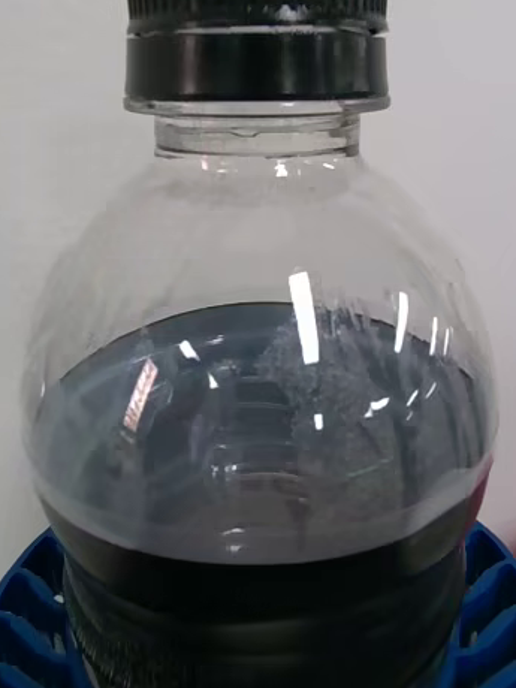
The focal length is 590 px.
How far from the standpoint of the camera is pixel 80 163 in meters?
0.175

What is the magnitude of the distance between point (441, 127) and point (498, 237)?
0.186ft

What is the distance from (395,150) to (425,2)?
2.01 inches

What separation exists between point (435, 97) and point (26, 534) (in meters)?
0.216

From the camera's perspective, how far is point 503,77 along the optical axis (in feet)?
0.711

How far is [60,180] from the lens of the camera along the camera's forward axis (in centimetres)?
17.4

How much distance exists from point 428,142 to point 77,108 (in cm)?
12.5

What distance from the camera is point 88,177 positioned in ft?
0.579

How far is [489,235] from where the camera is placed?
241 millimetres

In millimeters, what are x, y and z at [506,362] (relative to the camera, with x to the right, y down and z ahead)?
(117, 9, 275)

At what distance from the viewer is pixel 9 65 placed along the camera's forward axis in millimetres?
160

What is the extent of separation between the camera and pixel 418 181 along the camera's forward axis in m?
0.219

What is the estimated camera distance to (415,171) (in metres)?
0.217

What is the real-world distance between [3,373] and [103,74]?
0.097 m

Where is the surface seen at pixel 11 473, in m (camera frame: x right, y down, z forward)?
(-0.083, 0.043, 0.201)

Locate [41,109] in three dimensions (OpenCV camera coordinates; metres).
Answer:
(-0.062, -0.067, 0.165)

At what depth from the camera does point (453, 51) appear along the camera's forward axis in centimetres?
20.5

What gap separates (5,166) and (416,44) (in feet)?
0.470
